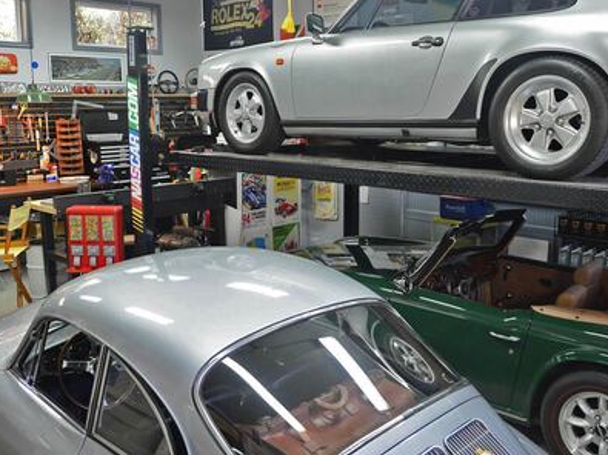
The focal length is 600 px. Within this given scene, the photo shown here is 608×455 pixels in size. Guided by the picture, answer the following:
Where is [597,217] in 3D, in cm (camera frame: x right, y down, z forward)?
(277, -9, 551)

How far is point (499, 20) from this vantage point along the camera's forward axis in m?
2.52

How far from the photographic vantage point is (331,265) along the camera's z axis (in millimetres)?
3912

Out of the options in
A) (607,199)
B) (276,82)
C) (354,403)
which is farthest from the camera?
(276,82)

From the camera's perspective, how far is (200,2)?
974 centimetres

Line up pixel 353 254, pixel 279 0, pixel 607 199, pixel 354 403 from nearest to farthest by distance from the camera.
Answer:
pixel 354 403
pixel 607 199
pixel 353 254
pixel 279 0

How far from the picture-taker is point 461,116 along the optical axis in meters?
2.65

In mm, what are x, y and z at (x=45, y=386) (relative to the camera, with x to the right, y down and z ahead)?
(-903, 555, 2157)

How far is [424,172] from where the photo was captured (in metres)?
2.75

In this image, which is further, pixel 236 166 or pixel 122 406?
pixel 236 166

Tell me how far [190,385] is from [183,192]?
157 inches

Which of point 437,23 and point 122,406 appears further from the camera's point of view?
point 437,23

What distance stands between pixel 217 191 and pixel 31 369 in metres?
3.90

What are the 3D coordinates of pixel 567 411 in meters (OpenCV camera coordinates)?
(1.32, 0.92, 2.98)

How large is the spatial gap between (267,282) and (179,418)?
0.59m

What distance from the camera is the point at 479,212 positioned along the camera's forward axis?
647 cm

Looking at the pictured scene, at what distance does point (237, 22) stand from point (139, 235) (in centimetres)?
592

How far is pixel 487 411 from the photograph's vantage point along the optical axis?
73.9 inches

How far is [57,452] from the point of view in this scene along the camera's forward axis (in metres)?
1.84

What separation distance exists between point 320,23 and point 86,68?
21.5 feet

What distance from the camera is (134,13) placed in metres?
9.20

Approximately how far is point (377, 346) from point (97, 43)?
26.8 feet

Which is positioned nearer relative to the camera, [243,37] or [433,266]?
[433,266]
